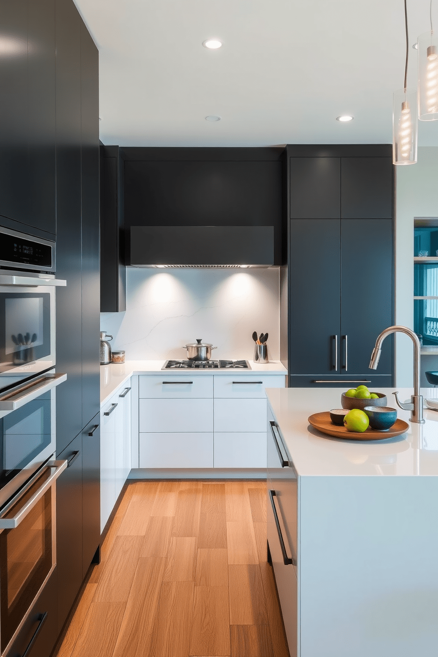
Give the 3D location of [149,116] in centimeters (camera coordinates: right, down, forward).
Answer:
(-47, -145, 335)

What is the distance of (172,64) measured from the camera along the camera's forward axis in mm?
2641

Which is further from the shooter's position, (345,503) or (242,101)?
(242,101)

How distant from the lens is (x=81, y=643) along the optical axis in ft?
6.66

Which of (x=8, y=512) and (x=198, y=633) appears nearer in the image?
(x=8, y=512)

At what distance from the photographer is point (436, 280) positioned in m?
4.11

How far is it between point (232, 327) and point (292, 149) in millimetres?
1596

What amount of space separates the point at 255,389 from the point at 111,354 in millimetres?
1335

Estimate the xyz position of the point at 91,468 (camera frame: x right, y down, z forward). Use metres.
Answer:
(-0.62, 0.68, 2.39)

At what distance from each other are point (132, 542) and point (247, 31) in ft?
9.28

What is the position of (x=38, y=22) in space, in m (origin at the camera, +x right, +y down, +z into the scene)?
(-0.60, -1.01, 1.62)

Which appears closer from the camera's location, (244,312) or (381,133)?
(381,133)

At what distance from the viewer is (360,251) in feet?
12.9

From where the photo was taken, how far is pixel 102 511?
2.75 m

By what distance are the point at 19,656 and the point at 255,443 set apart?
8.56 feet

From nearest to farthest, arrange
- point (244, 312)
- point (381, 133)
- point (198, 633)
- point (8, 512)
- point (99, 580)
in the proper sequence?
point (8, 512), point (198, 633), point (99, 580), point (381, 133), point (244, 312)

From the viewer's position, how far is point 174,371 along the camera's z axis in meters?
3.86

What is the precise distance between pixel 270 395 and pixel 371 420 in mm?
823

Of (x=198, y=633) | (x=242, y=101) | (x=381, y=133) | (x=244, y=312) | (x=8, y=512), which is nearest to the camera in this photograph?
(x=8, y=512)

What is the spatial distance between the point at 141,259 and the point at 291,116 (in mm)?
1529

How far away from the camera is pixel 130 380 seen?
3.83 metres

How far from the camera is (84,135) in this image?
2.29 metres

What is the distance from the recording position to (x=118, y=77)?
280 centimetres
